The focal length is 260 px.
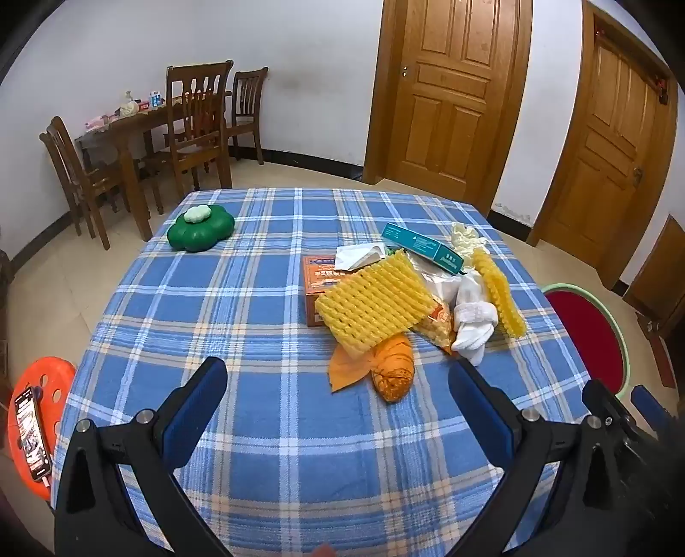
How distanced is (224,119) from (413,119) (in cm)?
133.8

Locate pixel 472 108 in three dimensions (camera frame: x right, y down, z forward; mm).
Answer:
(945, -1238, 1383)

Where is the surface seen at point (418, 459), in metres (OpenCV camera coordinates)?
(0.057, 0.125, 0.151)

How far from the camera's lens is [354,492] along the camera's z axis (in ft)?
0.44

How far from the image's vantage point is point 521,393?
18.5 cm

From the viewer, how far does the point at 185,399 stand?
0.234 feet

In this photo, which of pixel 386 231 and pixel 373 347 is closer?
pixel 373 347

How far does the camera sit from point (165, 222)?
35.2cm

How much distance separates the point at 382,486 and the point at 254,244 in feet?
0.96

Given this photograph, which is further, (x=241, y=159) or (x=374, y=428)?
(x=241, y=159)

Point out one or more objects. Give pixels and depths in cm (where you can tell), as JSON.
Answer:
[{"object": "yellow foam net", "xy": [374, 302]}, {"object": "green flower-shaped container", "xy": [200, 227], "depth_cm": 29.7}, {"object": "blue plaid tablecloth", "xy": [265, 334], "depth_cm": 22.4}, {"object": "phone", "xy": [32, 433]}, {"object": "orange stool", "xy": [58, 387]}, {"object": "teal box", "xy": [421, 249], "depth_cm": 25.1}]

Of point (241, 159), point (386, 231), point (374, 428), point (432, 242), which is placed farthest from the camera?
point (241, 159)

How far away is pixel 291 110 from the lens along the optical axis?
1.81 m

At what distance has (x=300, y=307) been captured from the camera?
0.25 m

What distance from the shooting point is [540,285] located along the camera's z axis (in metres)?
1.22

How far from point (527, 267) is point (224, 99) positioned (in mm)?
2069

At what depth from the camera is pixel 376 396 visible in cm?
18.8

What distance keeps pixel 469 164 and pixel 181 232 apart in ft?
6.51
